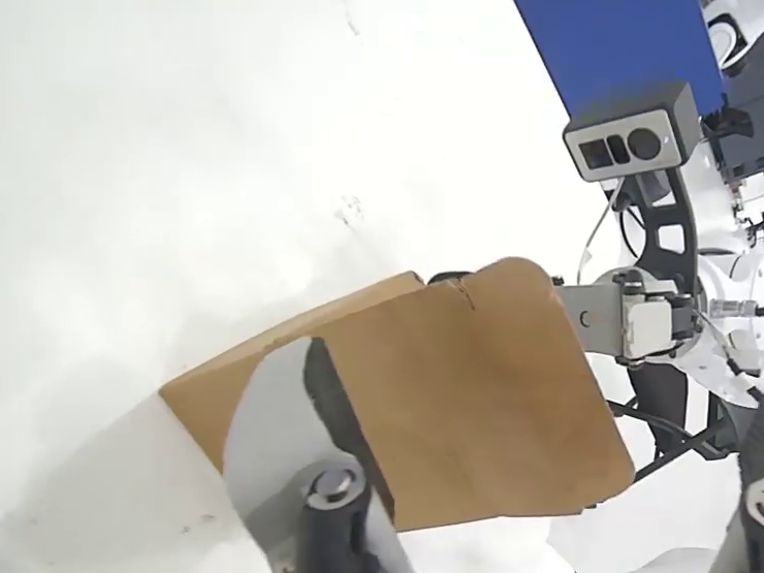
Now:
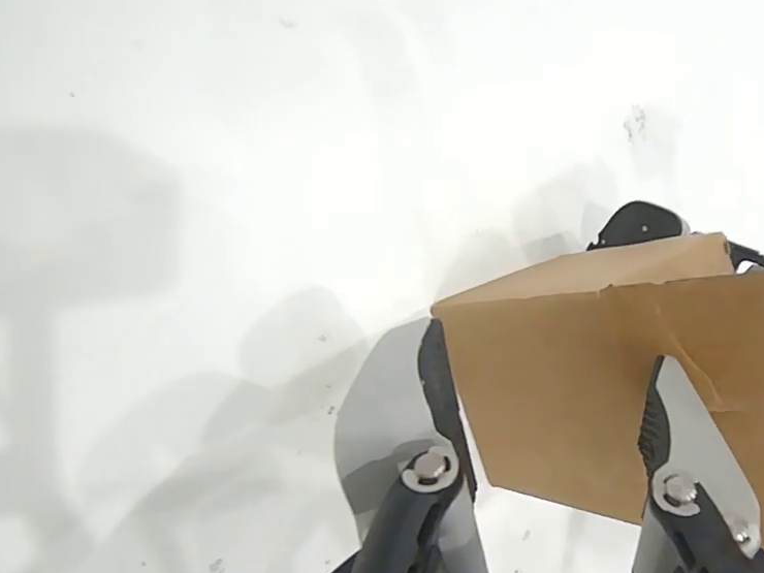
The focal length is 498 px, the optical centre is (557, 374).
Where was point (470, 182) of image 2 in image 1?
[163, 319]
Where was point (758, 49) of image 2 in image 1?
[478, 98]
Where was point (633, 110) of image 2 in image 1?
[345, 200]
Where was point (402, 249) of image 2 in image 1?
[98, 407]
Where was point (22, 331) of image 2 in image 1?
out of view
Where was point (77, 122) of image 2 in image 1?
out of view
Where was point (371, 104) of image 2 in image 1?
[26, 285]
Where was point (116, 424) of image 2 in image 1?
out of view
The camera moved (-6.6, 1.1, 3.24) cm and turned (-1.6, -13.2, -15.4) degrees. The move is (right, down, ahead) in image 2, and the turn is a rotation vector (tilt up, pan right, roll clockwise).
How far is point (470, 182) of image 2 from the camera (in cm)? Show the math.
In image 1: (163, 319)
Lens distortion: too large to triangulate
Depth by eye ≈ 19.2 cm
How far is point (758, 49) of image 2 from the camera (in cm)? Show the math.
In image 1: (478, 98)
Lens distortion: too large to triangulate
Depth by eye ≈ 39.5 cm
